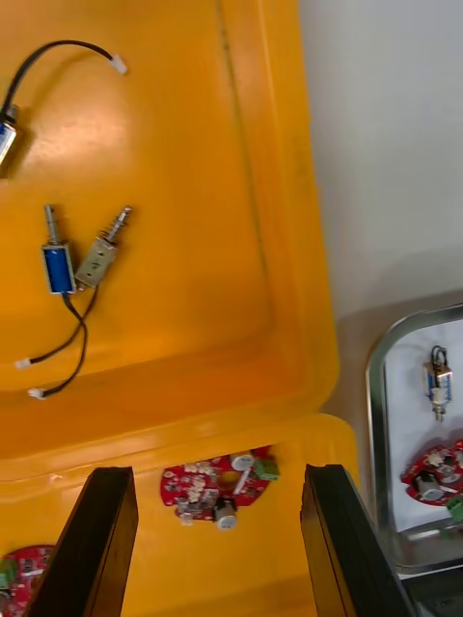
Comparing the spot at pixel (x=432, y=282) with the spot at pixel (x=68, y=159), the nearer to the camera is the spot at pixel (x=68, y=159).
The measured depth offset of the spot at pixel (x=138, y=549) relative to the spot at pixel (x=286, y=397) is 11.9 cm.
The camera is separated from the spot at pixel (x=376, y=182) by 23.3 cm.
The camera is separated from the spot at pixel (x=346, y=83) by 21.2 cm.
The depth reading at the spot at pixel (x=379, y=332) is 27.1 cm.
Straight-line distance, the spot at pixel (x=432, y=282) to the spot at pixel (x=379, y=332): 4.9 cm.
